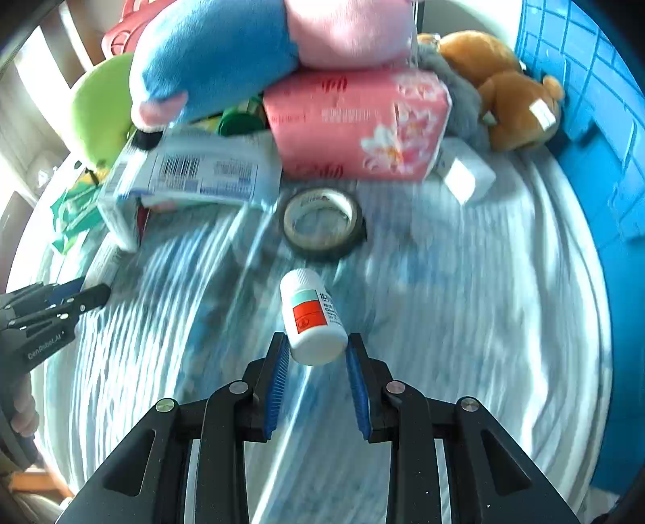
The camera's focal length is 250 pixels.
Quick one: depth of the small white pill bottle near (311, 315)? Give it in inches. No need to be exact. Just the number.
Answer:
4
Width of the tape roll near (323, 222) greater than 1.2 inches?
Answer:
yes
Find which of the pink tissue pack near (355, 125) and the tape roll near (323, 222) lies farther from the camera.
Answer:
tape roll
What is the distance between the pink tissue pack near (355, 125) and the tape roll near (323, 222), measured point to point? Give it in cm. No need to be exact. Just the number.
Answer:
7
